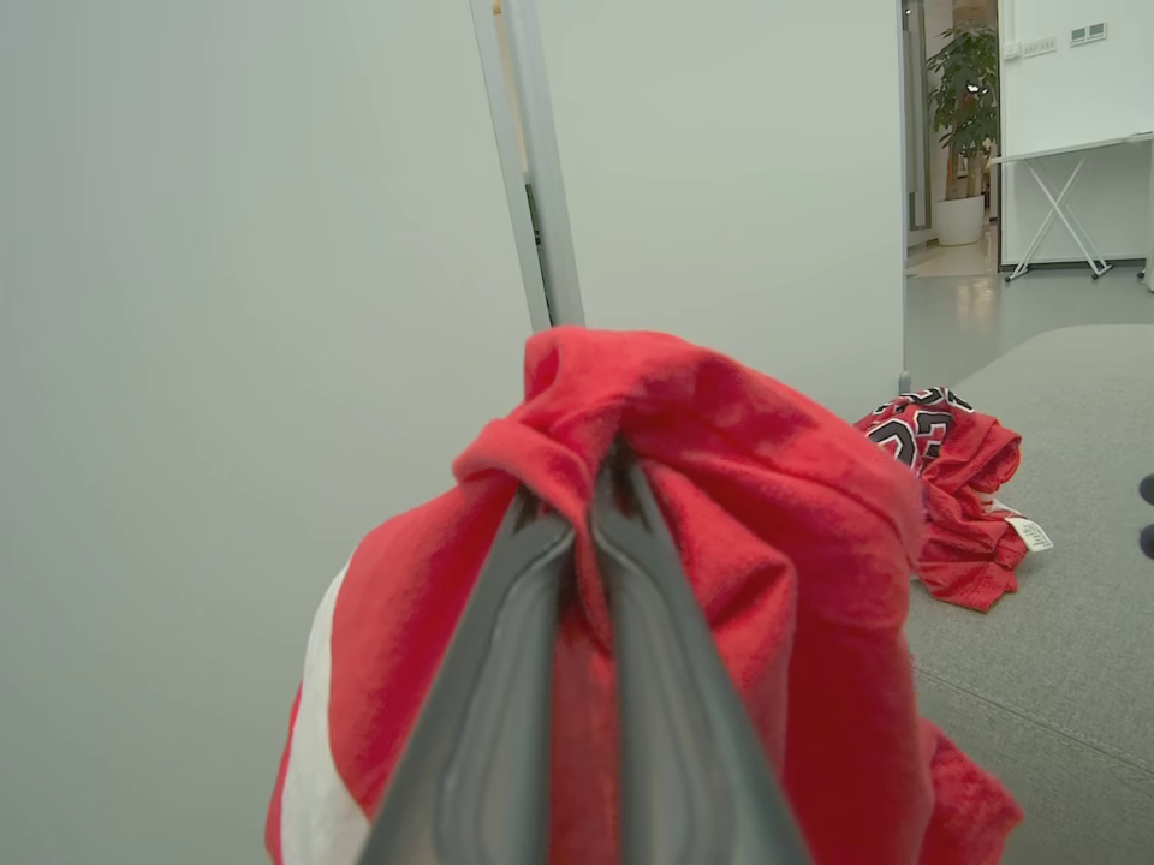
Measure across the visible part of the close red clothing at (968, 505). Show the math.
Real size ≈ 16.5 cm
Opposite edges: (921, 391), (1005, 593)
Size in the image = √((1005 − 921)² + (593 − 391)²) = 219 px
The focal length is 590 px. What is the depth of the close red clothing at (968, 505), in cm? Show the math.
Distance from the camera = focal length × real size / size in the image = 590 × 16.5 / 219 = 44.5 cm
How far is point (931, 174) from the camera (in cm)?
445.4
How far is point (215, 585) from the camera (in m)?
0.533
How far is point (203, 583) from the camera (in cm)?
52.6
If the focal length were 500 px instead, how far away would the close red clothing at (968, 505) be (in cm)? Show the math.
Distance from the camera = focal length × real size / size in the image = 500 × 16.5 / 219 = 37.7 cm
